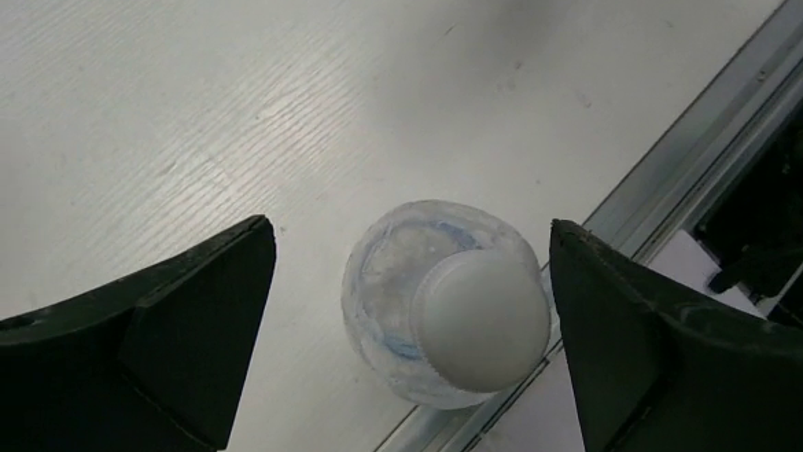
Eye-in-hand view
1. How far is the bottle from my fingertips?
It measures 35 millimeters.
